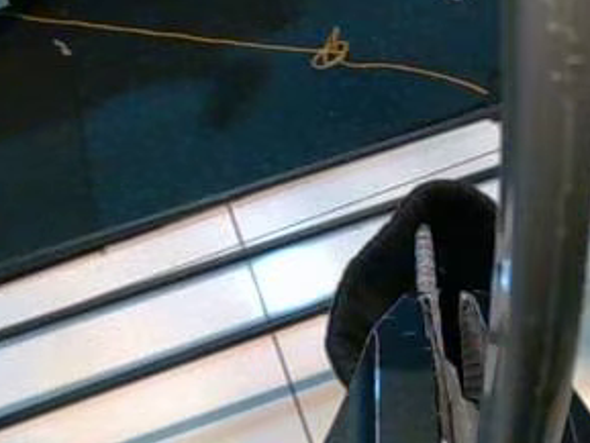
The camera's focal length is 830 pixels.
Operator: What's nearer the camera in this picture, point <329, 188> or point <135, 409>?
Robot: Point <135, 409>
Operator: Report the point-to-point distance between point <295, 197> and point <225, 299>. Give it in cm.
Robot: 18.9cm
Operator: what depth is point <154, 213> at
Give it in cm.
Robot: 118.6cm
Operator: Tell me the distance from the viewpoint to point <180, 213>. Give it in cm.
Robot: 117.4cm
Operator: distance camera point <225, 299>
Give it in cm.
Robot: 106.7cm
